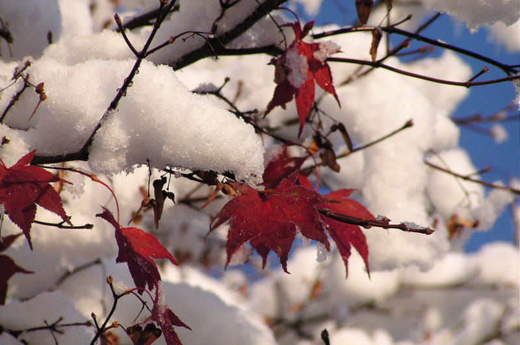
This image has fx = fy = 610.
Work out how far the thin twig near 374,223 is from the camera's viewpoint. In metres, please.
0.354 metres
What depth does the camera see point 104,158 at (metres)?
0.349 metres
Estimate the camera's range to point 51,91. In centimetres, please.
36.7 centimetres
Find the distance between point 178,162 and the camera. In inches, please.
13.8 inches
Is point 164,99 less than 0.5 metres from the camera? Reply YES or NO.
YES
